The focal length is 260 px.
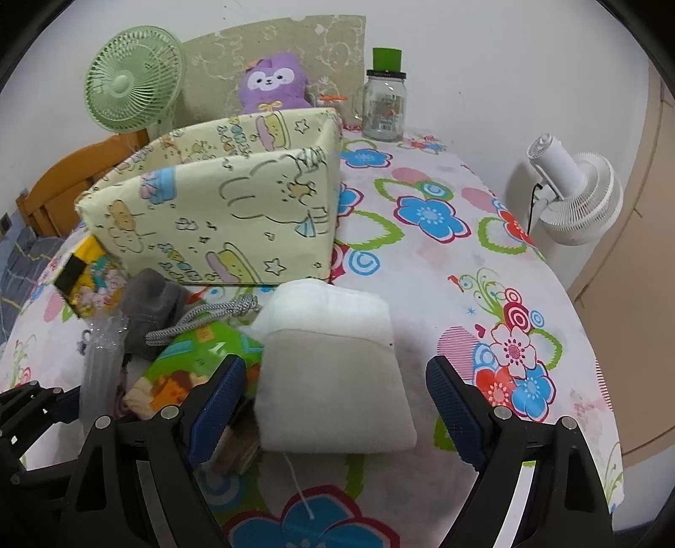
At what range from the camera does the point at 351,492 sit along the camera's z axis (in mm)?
97

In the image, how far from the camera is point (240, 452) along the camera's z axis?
0.104 m

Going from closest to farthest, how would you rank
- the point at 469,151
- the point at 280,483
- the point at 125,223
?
the point at 280,483 → the point at 125,223 → the point at 469,151

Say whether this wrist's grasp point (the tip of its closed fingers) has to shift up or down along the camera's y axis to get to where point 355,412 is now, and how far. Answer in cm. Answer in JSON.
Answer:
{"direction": "down", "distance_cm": 1.8}

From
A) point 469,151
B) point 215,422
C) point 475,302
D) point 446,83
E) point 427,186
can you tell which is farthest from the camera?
point 469,151

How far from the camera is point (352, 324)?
13.6 centimetres

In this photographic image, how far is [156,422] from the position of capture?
0.060 meters

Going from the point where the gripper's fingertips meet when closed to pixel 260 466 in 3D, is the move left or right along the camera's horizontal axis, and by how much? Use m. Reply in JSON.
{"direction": "left", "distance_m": 0.039}

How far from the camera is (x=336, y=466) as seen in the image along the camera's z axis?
107 mm

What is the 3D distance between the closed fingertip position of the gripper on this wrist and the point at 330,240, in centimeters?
7.3

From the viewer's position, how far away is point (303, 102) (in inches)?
15.42

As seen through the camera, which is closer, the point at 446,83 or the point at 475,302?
the point at 475,302

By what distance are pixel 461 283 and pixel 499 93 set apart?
0.605 meters

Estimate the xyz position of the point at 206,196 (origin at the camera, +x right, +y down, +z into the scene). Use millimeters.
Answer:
(-70, -50, 123)

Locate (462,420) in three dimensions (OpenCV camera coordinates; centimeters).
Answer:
(4.3, 4.5, 7.3)

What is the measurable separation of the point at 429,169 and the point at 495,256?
19.1 cm

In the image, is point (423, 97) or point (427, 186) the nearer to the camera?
point (427, 186)

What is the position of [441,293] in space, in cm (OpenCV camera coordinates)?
(7.7, 0.3, 17.9)

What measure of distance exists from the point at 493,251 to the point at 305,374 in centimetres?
20.6

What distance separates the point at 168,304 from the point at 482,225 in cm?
29.0

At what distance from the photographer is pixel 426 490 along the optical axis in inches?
3.74

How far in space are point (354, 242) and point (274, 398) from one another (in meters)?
0.149

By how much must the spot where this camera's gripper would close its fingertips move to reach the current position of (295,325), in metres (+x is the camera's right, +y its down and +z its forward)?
(-0.021, -0.018, 0.000)

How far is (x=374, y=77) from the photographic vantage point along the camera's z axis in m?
0.335

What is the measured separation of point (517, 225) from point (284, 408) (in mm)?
305

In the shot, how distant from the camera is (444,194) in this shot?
28.1cm

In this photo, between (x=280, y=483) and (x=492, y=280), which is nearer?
(x=280, y=483)
